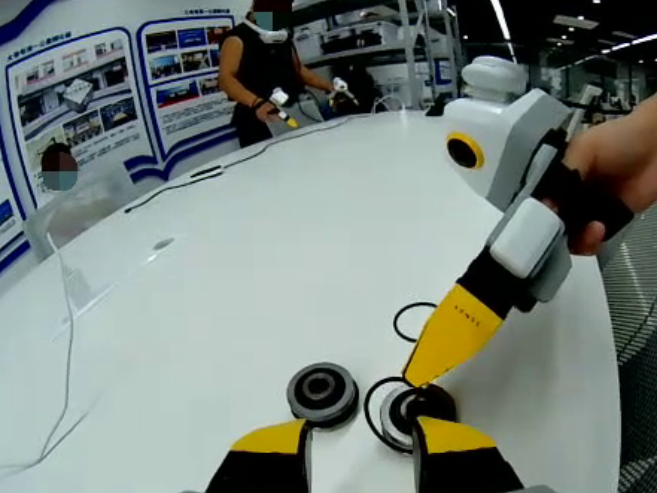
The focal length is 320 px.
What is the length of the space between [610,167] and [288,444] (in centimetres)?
20.0

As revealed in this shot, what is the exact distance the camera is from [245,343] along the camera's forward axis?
247mm

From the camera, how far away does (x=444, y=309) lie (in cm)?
12.5

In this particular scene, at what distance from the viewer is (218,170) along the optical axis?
2.955ft

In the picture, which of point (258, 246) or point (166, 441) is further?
point (258, 246)

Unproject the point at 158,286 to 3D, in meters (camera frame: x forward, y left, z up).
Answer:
(0.364, 0.221, -0.047)

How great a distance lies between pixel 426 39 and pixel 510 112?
3058 mm

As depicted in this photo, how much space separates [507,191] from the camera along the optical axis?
0.169m

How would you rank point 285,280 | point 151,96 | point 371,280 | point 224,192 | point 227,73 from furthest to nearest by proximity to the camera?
point 151,96
point 227,73
point 224,192
point 285,280
point 371,280

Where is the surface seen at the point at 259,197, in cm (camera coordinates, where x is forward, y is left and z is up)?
(58.7, 13.1, 9.5)

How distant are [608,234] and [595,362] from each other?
0.305 ft

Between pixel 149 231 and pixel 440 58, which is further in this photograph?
pixel 440 58

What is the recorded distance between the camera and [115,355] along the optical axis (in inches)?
10.19

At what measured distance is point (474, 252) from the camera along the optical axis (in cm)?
30.0

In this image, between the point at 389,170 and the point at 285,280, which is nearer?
the point at 285,280

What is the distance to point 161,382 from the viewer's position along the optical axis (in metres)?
0.220

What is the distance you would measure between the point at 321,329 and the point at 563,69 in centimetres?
706.6

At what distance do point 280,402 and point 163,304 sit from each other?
21.3 centimetres

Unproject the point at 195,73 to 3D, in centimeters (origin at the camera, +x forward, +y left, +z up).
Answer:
(212.9, 109.7, 142.0)

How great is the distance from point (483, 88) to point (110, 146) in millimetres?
2308

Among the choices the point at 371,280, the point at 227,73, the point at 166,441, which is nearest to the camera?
the point at 166,441

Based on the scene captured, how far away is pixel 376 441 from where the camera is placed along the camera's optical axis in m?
0.153

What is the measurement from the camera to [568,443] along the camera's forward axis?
0.112 metres
